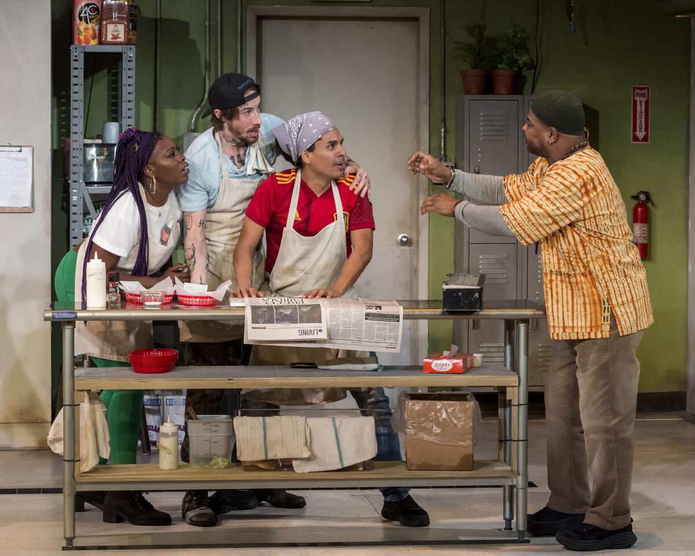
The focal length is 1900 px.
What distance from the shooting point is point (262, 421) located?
6.79m

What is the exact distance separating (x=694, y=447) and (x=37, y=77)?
3991 millimetres

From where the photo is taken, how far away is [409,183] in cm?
1194

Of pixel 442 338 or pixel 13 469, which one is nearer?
pixel 13 469

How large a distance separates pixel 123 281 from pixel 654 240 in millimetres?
5758

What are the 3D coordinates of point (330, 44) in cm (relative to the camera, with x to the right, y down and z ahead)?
(-10, -144, 1170)

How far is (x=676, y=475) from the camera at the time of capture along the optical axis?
9.03 m

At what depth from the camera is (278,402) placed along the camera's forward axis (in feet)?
24.2

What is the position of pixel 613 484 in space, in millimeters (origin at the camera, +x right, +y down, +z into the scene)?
(934, 726, 6691)

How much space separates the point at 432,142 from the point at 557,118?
501cm

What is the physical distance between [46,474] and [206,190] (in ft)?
6.38

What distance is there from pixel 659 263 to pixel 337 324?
594cm

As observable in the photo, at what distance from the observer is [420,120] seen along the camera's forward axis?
1169cm

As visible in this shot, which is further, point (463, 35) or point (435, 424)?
point (463, 35)

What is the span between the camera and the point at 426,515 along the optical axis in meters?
7.37

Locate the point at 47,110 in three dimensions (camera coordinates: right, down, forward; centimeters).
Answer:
(-155, -87, 985)

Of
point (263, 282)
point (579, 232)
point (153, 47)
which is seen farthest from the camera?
point (153, 47)

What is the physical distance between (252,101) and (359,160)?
418 centimetres

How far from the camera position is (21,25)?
9.81 meters

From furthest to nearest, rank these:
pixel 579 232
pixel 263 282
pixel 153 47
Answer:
pixel 153 47 > pixel 263 282 > pixel 579 232

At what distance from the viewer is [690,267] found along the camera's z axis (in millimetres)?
12070

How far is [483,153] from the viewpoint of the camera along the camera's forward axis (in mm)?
11211
